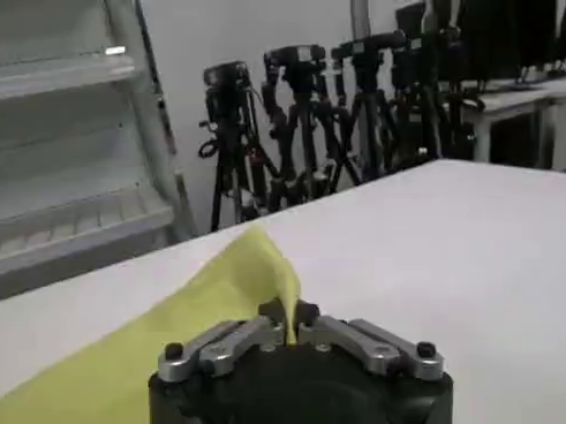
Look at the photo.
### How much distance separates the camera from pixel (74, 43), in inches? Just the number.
45.1

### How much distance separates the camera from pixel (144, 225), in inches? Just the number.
35.7

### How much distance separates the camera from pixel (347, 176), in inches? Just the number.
58.1

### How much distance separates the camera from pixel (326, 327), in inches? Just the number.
6.7

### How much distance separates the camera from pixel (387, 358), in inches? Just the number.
5.3

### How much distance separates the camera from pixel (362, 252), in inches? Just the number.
17.1

